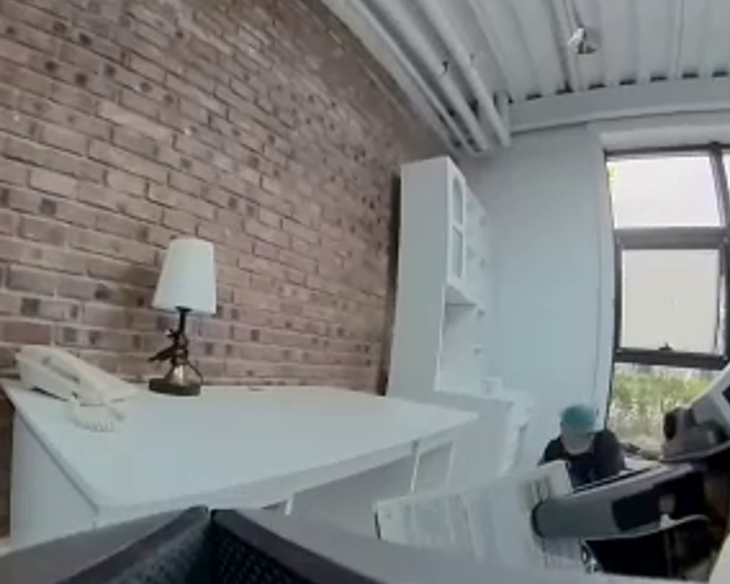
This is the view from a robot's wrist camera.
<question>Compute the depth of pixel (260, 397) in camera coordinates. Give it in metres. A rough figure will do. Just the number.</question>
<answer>1.01</answer>
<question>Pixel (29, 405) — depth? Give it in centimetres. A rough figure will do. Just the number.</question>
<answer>43</answer>
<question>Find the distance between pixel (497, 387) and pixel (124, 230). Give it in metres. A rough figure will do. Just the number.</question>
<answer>1.77</answer>
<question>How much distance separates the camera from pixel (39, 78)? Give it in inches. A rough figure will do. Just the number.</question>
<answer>24</answer>
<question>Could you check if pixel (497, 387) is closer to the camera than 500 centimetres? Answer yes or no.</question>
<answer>yes</answer>
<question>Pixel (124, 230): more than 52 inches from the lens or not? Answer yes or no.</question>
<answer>no</answer>
